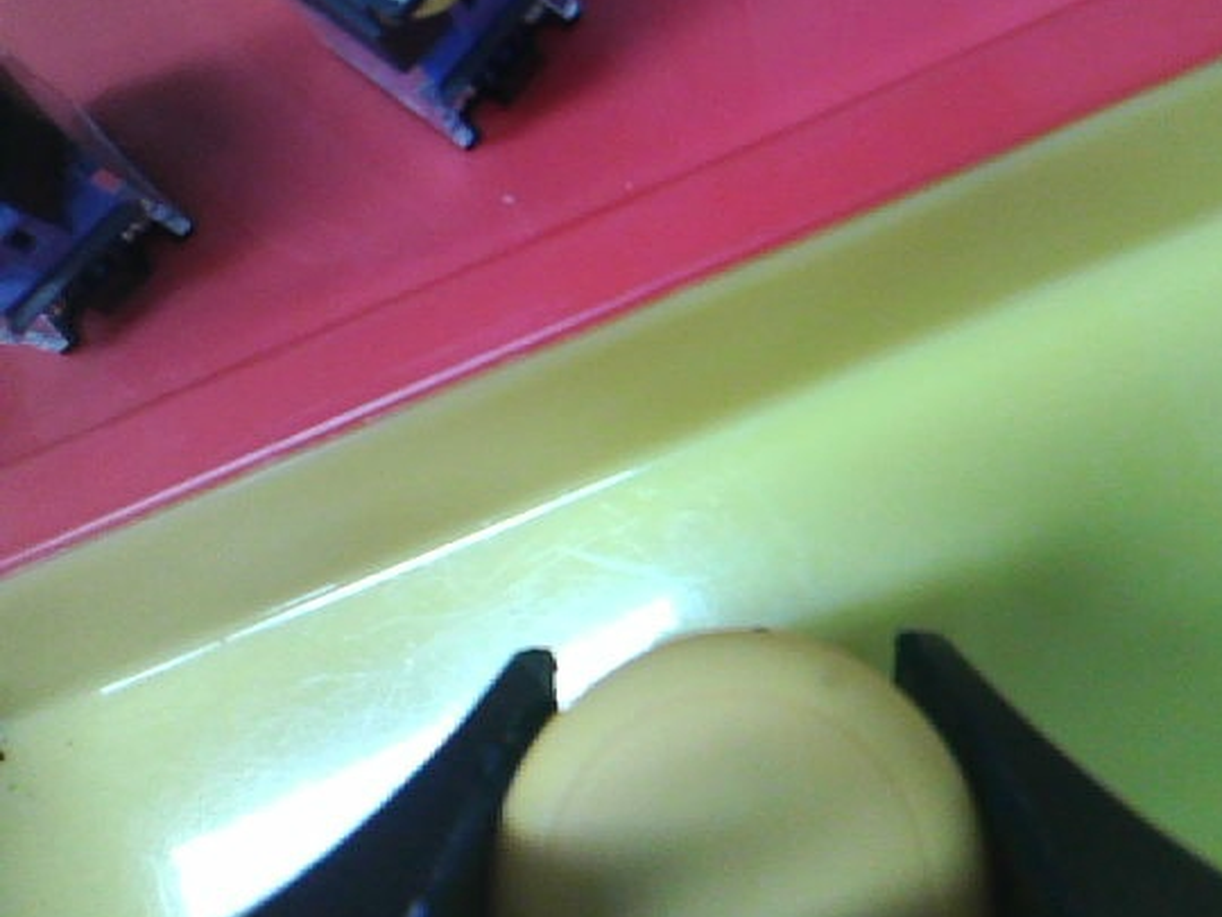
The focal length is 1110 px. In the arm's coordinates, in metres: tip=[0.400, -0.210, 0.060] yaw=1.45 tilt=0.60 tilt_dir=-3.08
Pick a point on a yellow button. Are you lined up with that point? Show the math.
Yellow button: pixel (743, 827)
Where the gripper would land, going straight down: (745, 732)
Offset right in the image: about 0.004 m
Offset up in the image: about -0.006 m
Image right, in the arm's axes = (cos(yaw), sin(yaw)) = (cos(1.45), sin(1.45)) = (0.121, 0.993)
Image up, in the arm's axes = (-sin(yaw), cos(yaw)) = (-0.993, 0.121)
Move = offset right * image right + offset up * image up = 0.004 * (0.121, 0.993) + (-0.006) * (-0.993, 0.121) = (0.006, 0.003) m
New position = tip + move = (0.400, -0.210) + (0.006, 0.003) = (0.406, -0.207) m
Length of the move = sqrt(0.006^2 + 0.003^2) = 0.007 m
Lined up (within 0.02 m)? 0.007 < 0.02, so yes
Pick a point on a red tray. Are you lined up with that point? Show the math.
Red tray: pixel (747, 69)
Where the gripper would land, going straight down: (745, 732)
Offset right in the image: about -0.002 m
Offset up in the image: about 0.100 m
Image right, in the arm's axes = (cos(yaw), sin(yaw)) = (cos(1.45), sin(1.45)) = (0.121, 0.993)
Image up, in the arm's axes = (-sin(yaw), cos(yaw)) = (-0.993, 0.121)
Move = offset right * image right + offset up * image up = -0.002 * (0.121, 0.993) + 0.100 * (-0.993, 0.121) = (-0.100, 0.010) m
New position = tip + move = (0.400, -0.210) + (-0.100, 0.010) = (0.300, -0.200) m
Length of the move = sqrt((-0.100)^2 + 0.010^2) = 0.100 m
Lined up (within 0.02 m)? 0.100 >= 0.02, so no
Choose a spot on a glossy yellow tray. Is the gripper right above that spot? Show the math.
Glossy yellow tray: pixel (1107, 453)
Where the gripper would land, going straight down: (745, 732)
Offset right in the image: about 0.047 m
Offset up in the image: about 0.036 m
Image right, in the arm's axes = (cos(yaw), sin(yaw)) = (cos(1.45), sin(1.45)) = (0.121, 0.993)
Image up, in the arm's axes = (-sin(yaw), cos(yaw)) = (-0.993, 0.121)
Move = offset right * image right + offset up * image up = 0.047 * (0.121, 0.993) + 0.036 * (-0.993, 0.121) = (-0.030, 0.051) m
New position = tip + move = (0.400, -0.210) + (-0.030, 0.051) = (0.370, -0.159) m
Length of the move = sqrt((-0.030)^2 + 0.051^2) = 0.059 m
Lined up (within 0.02 m)? 0.059 >= 0.02, so no
